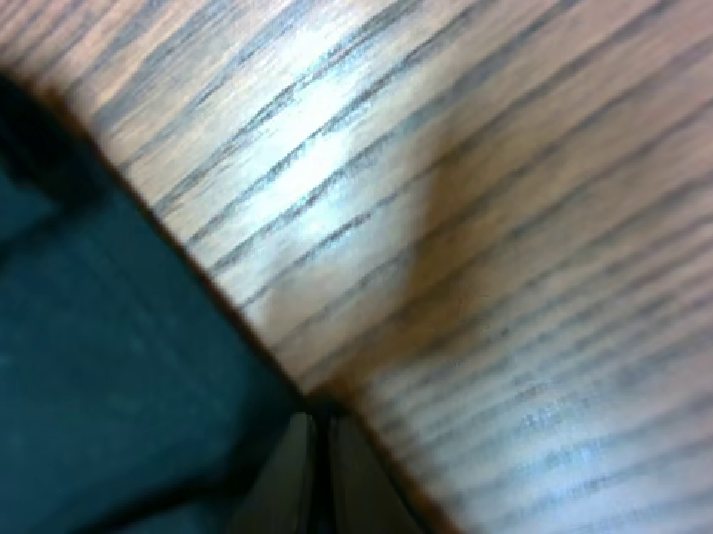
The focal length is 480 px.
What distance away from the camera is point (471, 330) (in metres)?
0.10

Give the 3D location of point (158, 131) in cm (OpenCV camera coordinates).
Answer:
(-4.3, -3.0, 10.2)

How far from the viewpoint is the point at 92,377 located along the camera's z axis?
4.44 inches

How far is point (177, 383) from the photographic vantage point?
0.11 meters

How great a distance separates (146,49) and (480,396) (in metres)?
0.10

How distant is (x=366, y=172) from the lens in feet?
0.33

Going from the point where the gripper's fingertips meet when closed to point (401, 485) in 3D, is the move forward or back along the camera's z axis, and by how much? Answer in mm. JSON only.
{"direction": "forward", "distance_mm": 20}

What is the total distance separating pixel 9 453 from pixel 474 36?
0.15 meters

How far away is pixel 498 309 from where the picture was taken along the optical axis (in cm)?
10.3

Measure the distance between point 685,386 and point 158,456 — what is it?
119mm

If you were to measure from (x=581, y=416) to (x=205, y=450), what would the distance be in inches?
3.38

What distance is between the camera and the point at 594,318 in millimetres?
101

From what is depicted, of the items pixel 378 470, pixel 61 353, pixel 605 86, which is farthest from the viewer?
pixel 61 353

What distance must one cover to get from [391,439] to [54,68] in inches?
4.44

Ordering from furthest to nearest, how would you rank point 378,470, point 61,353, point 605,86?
point 61,353
point 605,86
point 378,470

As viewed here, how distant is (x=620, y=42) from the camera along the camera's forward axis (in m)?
0.09

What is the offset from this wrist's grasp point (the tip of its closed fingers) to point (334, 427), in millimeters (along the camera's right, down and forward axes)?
(3, -7, -11)

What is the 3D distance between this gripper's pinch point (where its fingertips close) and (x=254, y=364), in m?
0.03

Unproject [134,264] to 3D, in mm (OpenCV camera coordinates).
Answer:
(-51, -1, 107)

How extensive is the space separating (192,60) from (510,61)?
63mm

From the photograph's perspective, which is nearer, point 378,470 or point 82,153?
point 378,470

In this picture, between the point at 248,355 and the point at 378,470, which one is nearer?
the point at 378,470

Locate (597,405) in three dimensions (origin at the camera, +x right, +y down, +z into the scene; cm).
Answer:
(5.1, 2.9, 10.5)

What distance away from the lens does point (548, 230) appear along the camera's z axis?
0.10m

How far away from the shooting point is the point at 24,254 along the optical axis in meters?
0.10

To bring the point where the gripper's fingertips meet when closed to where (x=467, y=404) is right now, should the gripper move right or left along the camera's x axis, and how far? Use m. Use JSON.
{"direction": "right", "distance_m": 0.031}
